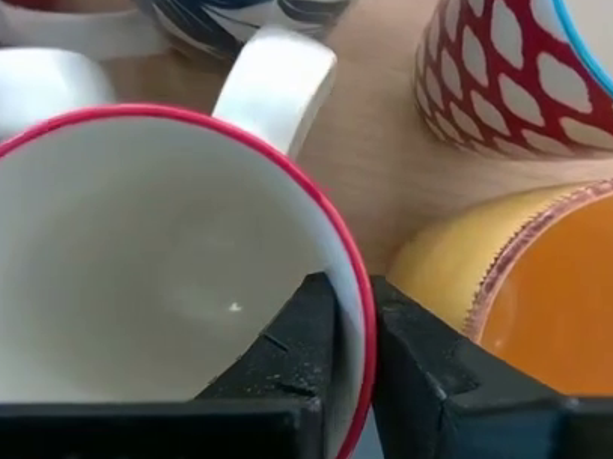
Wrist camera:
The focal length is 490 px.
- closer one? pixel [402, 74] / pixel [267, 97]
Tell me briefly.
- I'd say pixel [267, 97].
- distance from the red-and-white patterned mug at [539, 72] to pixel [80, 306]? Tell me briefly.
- I get 11.9 centimeters.
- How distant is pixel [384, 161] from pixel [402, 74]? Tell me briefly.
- ~3.8 centimeters
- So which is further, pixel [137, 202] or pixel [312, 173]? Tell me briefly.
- That would be pixel [312, 173].
